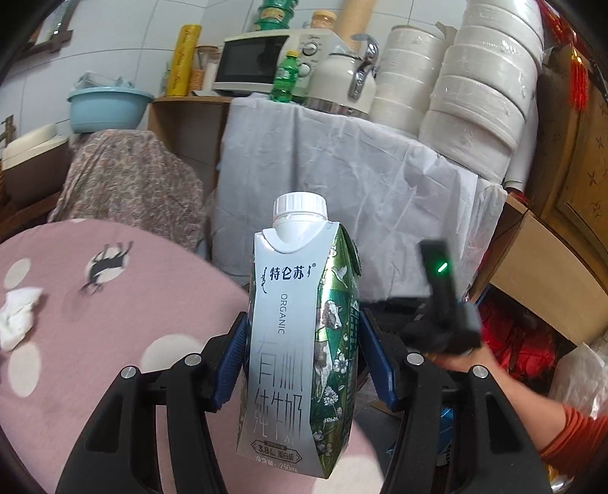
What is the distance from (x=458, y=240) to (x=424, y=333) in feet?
0.96

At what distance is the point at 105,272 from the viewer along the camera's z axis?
8.62 inches

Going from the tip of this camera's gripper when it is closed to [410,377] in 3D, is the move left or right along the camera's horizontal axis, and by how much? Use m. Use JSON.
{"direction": "right", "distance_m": 0.038}

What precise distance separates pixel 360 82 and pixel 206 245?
0.87 m

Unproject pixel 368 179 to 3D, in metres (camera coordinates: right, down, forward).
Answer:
(0.131, -0.156, 0.449)

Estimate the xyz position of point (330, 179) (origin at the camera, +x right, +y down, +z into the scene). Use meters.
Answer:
(0.055, -0.162, 0.485)

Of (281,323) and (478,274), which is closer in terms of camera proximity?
(281,323)

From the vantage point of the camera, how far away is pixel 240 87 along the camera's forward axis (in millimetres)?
622

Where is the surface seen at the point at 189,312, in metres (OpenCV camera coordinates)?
(-0.123, 0.061, 0.221)

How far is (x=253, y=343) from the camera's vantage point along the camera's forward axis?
93mm

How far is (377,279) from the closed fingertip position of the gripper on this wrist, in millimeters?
378

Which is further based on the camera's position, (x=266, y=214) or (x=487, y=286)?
(x=266, y=214)

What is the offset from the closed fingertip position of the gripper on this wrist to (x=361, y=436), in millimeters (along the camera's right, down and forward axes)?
(50, 125, 24)

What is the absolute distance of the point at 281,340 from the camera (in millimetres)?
89

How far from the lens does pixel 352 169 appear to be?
1.505 feet

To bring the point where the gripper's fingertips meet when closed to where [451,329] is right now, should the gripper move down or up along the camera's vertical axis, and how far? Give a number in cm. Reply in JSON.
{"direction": "down", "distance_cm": 2.9}

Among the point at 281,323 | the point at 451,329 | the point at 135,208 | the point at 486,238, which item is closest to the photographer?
the point at 281,323

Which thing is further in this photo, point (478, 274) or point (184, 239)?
point (184, 239)

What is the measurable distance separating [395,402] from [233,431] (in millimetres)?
147

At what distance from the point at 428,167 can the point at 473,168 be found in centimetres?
9.7

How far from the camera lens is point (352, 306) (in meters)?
0.10

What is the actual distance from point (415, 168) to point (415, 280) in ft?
0.74

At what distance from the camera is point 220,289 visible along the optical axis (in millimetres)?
260

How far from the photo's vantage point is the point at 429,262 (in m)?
0.18

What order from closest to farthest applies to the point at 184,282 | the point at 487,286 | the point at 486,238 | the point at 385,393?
the point at 385,393
the point at 184,282
the point at 486,238
the point at 487,286

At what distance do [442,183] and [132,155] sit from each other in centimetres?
80.1

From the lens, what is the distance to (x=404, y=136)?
443mm
